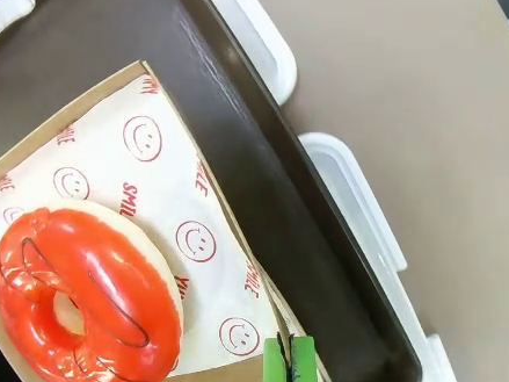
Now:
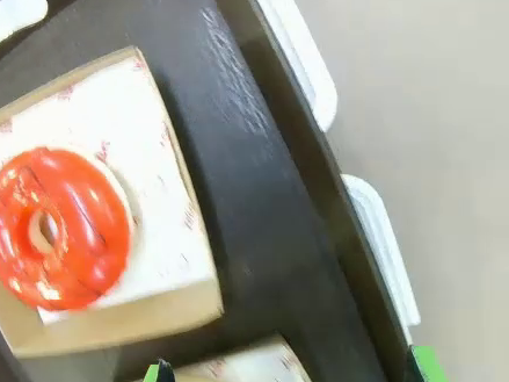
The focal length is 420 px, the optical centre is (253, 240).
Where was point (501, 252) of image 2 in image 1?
[479, 189]
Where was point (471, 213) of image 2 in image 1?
[442, 152]
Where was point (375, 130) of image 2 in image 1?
[336, 84]
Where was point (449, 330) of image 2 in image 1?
[437, 271]
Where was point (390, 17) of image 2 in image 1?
out of view
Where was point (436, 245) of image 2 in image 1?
[411, 187]
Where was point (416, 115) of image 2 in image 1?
[374, 65]
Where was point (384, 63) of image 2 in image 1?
[337, 22]
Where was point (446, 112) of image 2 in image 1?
[404, 59]
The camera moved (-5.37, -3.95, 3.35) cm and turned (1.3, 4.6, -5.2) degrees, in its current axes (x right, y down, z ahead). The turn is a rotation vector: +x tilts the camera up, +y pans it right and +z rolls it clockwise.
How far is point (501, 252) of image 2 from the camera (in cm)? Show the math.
Same point in image 1: (479, 189)
Lens distortion: too large to triangulate
Depth ≈ 41.9 cm
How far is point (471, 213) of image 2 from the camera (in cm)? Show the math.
Same point in image 1: (442, 152)
Lens distortion: too large to triangulate
Depth ≈ 41.3 cm
